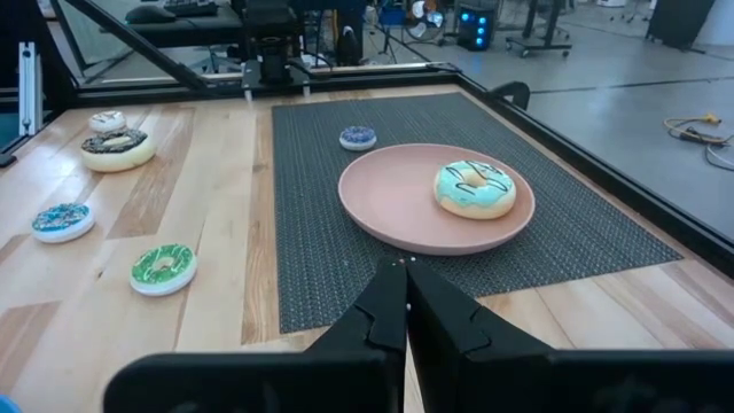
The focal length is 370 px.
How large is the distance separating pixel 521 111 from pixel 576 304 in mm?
391

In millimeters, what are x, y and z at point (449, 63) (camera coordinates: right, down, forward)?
(178, -321, 821)

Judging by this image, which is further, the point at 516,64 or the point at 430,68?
the point at 516,64

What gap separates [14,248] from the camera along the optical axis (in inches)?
13.39

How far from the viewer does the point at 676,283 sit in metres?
0.307

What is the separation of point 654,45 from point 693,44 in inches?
23.41

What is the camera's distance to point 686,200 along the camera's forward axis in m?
1.745

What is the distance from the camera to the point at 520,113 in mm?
589

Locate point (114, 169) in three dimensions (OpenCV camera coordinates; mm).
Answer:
(-313, -49, 455)

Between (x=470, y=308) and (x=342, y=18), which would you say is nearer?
(x=470, y=308)

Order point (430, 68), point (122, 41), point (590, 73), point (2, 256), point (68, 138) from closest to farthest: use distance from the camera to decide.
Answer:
point (2, 256) < point (68, 138) < point (122, 41) < point (430, 68) < point (590, 73)

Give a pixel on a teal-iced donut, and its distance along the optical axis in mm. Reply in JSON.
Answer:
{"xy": [475, 188], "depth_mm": 362}

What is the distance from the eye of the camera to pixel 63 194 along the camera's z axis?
41.6cm

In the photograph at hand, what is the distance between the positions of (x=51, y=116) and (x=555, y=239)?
0.775 m

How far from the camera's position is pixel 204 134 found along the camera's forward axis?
0.554 metres

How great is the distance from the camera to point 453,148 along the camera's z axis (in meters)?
0.454

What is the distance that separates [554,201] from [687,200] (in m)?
1.871

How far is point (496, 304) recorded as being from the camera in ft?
0.948
